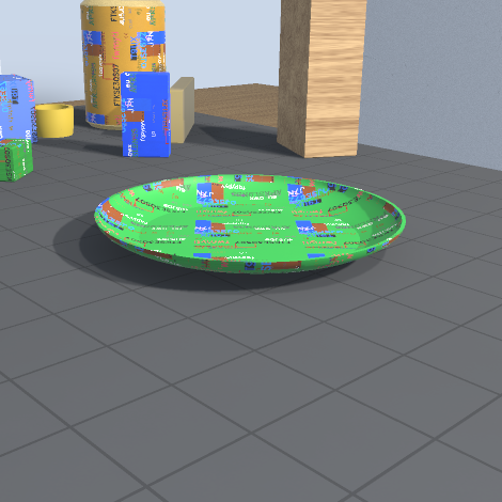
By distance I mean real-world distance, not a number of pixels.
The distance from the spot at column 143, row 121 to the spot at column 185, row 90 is 8.0 cm.
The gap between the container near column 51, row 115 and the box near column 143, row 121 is 8.5 cm.
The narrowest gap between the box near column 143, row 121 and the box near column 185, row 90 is 3.9 cm.
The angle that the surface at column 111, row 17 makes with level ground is 90 degrees.
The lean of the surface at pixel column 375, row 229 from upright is 66 degrees.
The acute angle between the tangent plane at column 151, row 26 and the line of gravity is 0 degrees.
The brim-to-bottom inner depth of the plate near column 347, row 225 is 1.2 cm.
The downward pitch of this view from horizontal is 19 degrees.
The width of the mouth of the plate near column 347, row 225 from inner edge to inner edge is 14.9 cm.
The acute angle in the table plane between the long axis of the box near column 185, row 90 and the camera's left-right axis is 89 degrees.
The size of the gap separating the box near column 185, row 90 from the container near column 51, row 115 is 8.4 cm.
